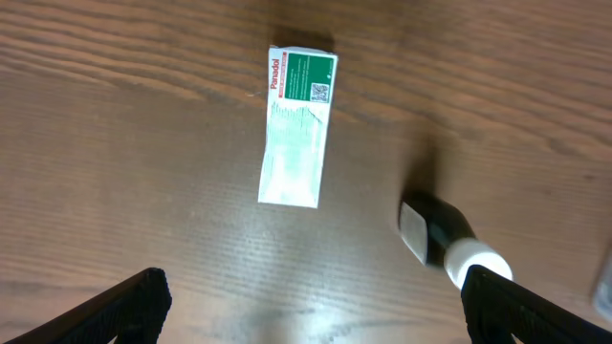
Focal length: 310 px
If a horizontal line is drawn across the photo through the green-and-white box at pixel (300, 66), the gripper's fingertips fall below it.
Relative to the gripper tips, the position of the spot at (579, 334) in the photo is lower.
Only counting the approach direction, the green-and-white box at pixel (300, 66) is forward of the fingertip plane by 0.169m.
